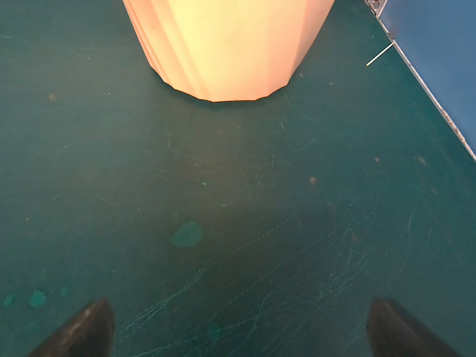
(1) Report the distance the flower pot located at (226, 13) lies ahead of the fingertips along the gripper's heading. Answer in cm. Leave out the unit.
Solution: 12.6
